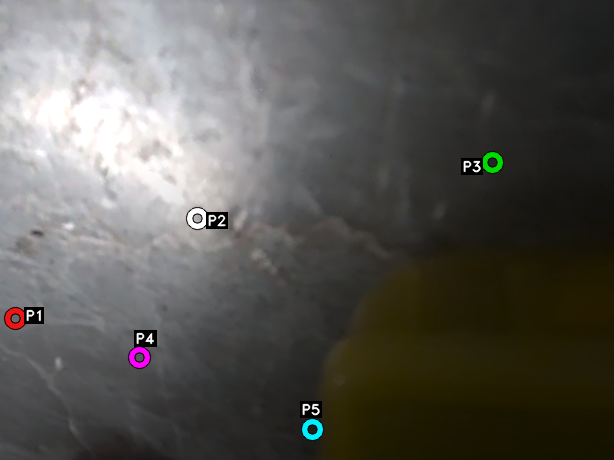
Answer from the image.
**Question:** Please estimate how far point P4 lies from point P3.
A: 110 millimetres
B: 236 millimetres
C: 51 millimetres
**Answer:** C: 51 millimetres

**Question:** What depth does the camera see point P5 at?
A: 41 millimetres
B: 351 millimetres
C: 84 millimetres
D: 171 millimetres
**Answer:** C: 84 millimetres

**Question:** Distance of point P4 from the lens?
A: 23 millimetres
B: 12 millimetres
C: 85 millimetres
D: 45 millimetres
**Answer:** C: 85 millimetres

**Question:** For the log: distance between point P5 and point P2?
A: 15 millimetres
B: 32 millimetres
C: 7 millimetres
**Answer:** B: 32 millimetres

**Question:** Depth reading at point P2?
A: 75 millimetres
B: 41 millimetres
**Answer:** A: 75 millimetres

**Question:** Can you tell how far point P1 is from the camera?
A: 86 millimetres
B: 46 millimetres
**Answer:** A: 86 millimetres

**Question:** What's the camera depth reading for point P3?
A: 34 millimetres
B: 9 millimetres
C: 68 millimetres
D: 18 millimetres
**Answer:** C: 68 millimetres

